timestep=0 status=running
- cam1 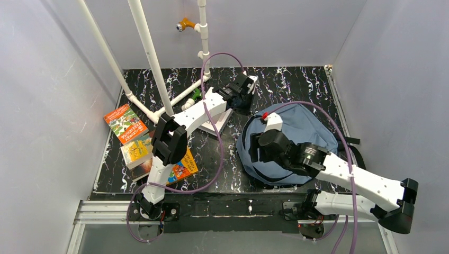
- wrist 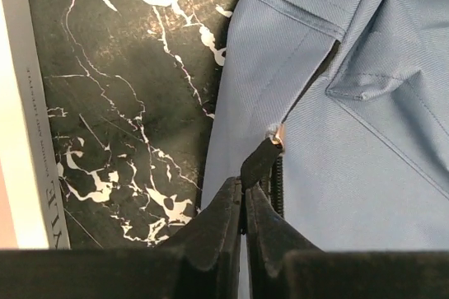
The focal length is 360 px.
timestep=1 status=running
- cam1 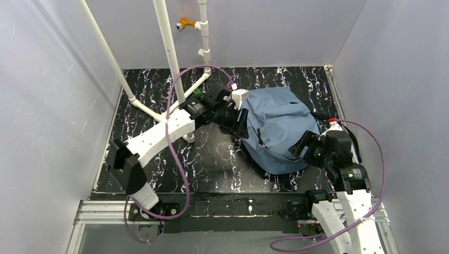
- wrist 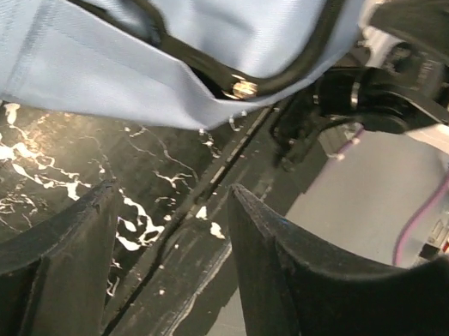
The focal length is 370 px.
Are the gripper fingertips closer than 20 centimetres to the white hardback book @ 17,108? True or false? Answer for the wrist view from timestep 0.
True
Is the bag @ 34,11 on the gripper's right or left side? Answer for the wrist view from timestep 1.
left
